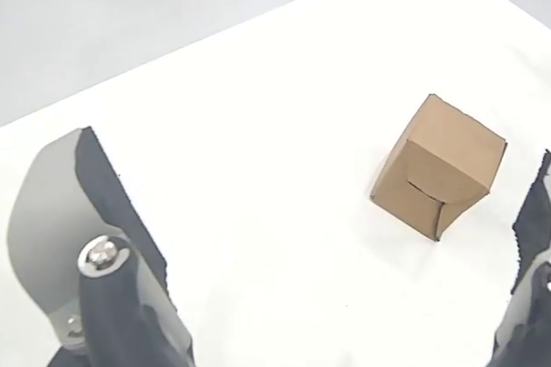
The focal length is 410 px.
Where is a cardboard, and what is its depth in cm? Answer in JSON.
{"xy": [440, 169], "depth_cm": 33.2}
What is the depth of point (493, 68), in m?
0.609
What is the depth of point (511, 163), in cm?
48.9
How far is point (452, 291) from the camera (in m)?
0.352
